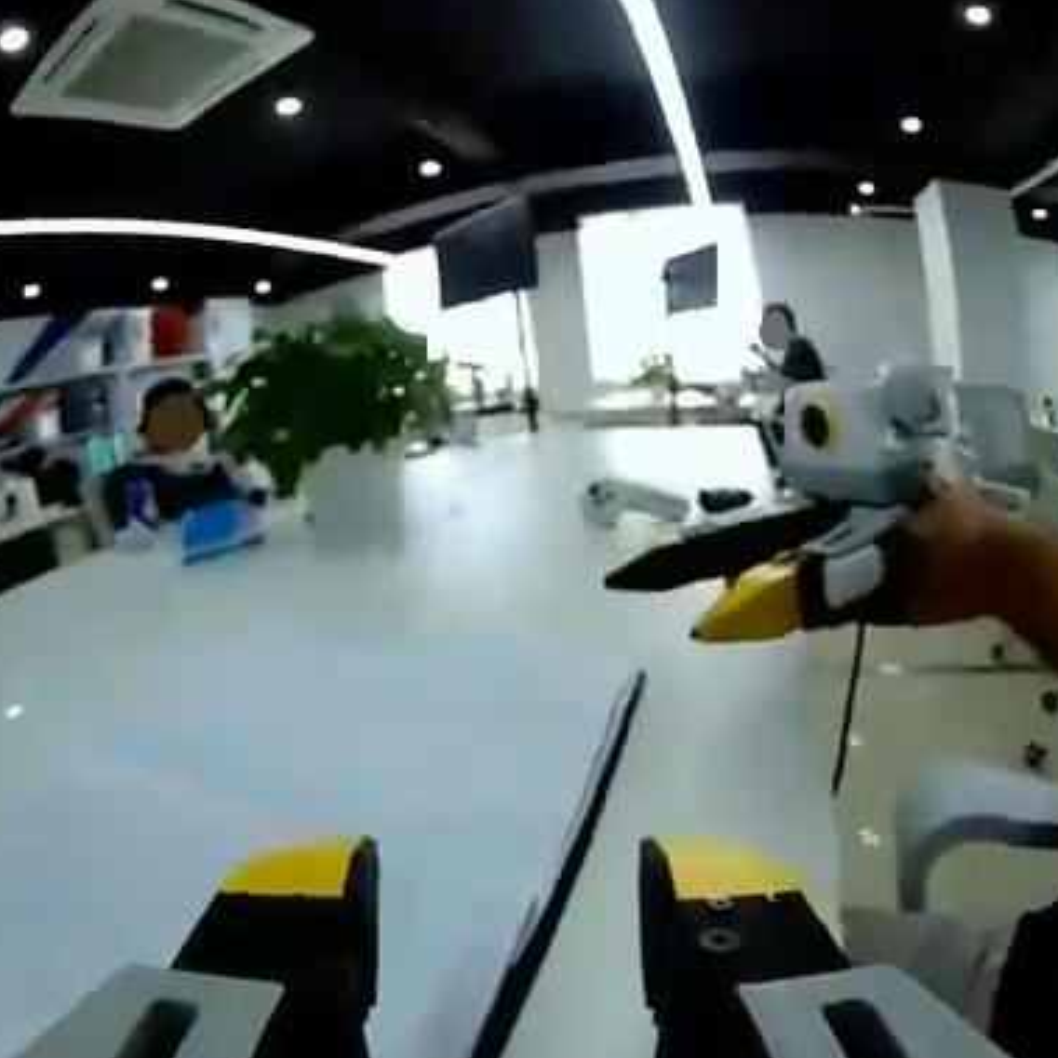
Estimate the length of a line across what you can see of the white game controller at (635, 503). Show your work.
Actual size ≈ 12.8 cm
Edges: (582, 503), (688, 503)
Apparent size = 688 - 582 = 106 px
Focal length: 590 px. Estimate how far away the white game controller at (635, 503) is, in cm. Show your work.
Distance = focal length × actual size / apparent size = 590 × 12.8 / 106 = 71.2 cm
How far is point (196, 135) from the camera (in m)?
2.446
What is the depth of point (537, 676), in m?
0.363
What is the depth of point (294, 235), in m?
4.557
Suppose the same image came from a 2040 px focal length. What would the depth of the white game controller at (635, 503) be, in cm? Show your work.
Distance = focal length × actual size / apparent size = 2040 × 12.8 / 106 = 246.3 cm
